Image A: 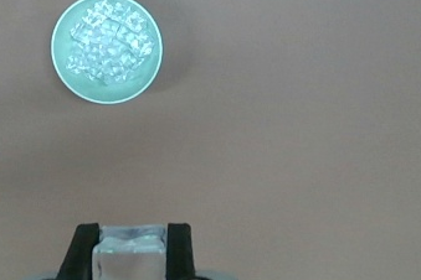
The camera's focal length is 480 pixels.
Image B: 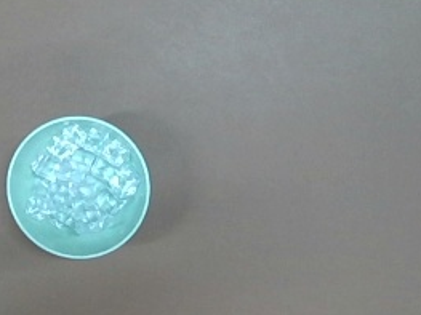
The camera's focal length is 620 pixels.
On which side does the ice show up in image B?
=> Left.
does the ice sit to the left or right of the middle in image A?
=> Left.
